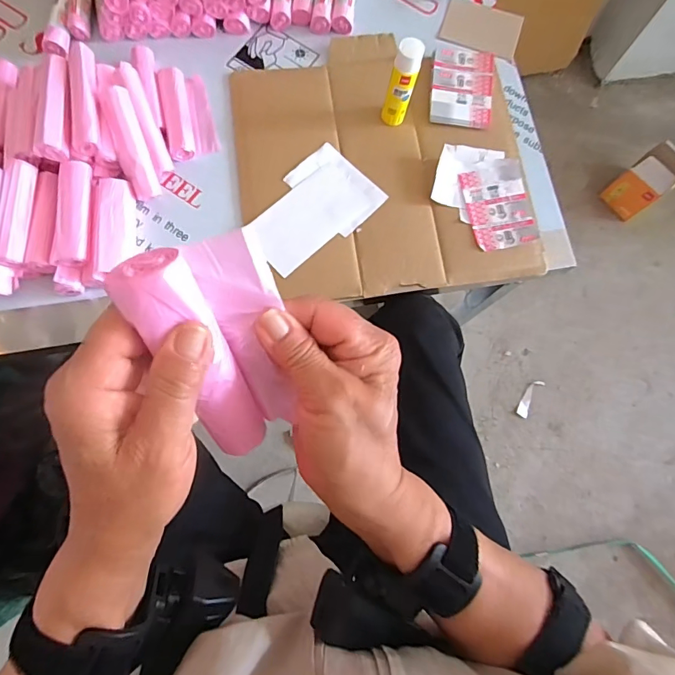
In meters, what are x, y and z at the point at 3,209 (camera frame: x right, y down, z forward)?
(-0.364, -0.139, 0.469)

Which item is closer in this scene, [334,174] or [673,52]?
[334,174]

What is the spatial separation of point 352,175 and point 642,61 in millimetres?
1083

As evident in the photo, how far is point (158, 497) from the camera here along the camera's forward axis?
0.178 meters

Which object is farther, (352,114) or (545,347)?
(545,347)

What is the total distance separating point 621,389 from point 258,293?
1.009 m

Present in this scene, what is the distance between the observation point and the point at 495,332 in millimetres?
983

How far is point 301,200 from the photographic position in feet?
1.744

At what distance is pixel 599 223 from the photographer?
1048 mm

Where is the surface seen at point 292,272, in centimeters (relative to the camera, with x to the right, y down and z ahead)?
(-5.3, -7.7, 51.6)

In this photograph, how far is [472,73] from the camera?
575mm

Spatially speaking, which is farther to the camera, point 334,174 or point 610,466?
point 610,466

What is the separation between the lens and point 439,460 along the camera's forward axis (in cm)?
41.9

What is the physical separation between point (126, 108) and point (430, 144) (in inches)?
14.56

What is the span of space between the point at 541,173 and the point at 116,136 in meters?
0.529

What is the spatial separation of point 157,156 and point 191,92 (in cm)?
11.0

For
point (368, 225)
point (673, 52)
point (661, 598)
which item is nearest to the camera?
point (368, 225)

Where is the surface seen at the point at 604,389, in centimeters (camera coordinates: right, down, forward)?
(59.4, 11.6, 95.8)

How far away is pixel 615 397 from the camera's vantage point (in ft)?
3.115

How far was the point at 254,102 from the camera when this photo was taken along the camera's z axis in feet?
1.855

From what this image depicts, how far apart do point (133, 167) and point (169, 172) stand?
0.044 meters

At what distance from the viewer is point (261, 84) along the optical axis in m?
0.573

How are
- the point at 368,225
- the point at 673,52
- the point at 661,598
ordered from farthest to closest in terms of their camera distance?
1. the point at 673,52
2. the point at 661,598
3. the point at 368,225
